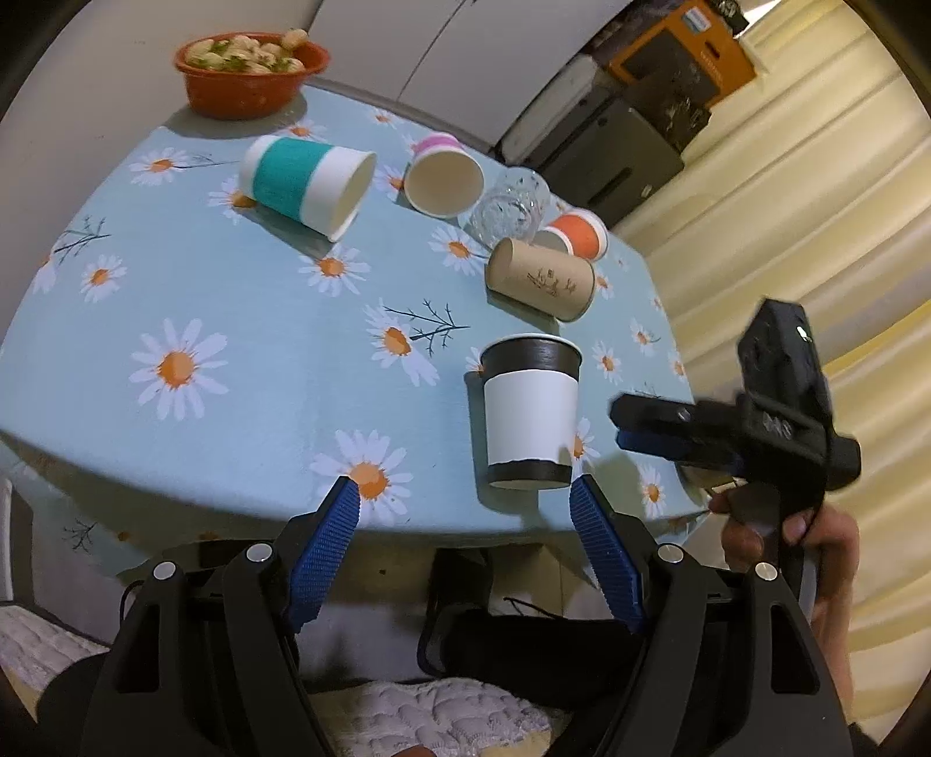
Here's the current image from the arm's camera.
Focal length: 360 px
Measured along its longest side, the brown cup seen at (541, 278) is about 0.104 meters.
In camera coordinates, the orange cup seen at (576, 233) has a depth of 0.365 meters.
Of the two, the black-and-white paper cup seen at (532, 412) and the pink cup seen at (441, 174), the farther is the pink cup.
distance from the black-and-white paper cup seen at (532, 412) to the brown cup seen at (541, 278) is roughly 0.141 meters
